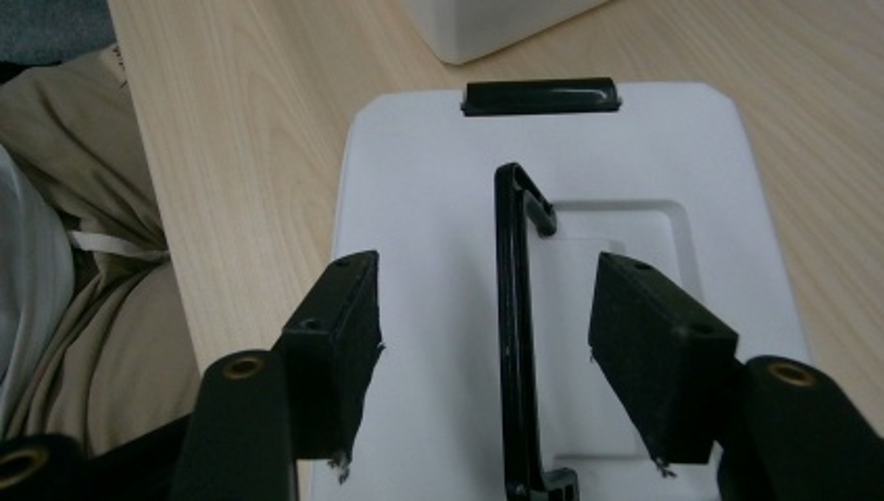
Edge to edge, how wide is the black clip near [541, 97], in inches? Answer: 0.6 inches
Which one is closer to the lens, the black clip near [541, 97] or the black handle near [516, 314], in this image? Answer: The black handle
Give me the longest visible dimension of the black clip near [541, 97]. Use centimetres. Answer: 7.1 centimetres
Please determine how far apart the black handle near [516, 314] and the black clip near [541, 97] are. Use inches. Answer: 4.8 inches
